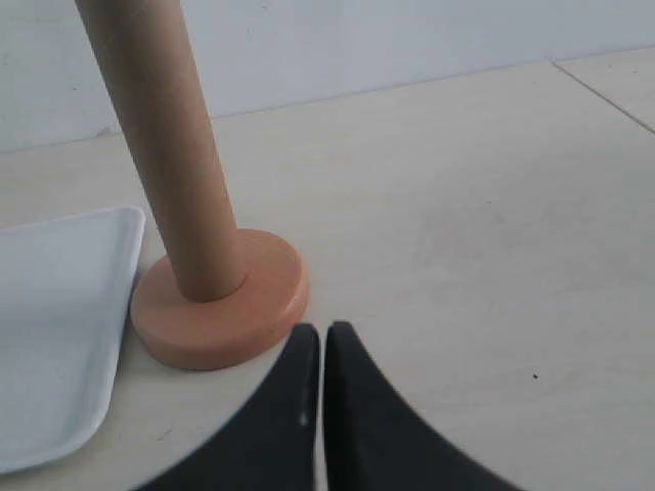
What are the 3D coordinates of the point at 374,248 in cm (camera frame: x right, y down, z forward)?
(3.9, 1.8, 40.9)

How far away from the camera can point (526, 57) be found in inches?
26.32

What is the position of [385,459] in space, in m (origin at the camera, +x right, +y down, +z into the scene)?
(0.008, 0.030, 0.066)

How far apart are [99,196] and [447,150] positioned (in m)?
0.374

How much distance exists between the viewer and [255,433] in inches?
2.84

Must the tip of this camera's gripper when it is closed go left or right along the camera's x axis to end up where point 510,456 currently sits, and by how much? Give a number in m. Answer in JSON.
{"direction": "right", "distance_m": 0.093}

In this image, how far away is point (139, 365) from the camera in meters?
0.343

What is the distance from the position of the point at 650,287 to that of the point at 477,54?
0.412m

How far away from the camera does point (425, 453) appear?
0.221 ft

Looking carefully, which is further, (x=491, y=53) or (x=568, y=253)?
(x=491, y=53)

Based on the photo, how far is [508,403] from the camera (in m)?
0.281

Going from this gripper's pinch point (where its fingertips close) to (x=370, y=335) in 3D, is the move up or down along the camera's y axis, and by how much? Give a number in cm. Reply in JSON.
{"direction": "down", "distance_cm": 4.0}

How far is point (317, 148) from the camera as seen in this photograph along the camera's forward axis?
1.856ft

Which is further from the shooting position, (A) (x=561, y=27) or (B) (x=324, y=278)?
(A) (x=561, y=27)

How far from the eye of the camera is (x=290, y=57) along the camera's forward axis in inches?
24.65

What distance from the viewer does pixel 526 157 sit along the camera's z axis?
493 mm

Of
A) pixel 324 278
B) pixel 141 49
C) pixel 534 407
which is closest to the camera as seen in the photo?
pixel 141 49

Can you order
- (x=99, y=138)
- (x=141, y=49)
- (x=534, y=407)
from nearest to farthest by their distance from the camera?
(x=141, y=49), (x=534, y=407), (x=99, y=138)

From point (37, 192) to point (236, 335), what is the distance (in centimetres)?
38.1

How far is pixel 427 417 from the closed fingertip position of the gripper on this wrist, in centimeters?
18.6

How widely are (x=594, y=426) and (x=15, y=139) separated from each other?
27.97 inches

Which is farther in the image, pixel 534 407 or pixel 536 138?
pixel 536 138

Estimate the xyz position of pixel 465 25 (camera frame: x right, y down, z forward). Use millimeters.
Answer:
(171, -248, 627)

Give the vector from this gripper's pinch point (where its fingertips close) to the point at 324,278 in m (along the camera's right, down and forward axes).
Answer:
(0.000, 0.009, 0.266)

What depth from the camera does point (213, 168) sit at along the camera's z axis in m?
0.314

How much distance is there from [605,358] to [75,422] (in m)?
0.319

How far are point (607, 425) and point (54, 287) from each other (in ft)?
1.334
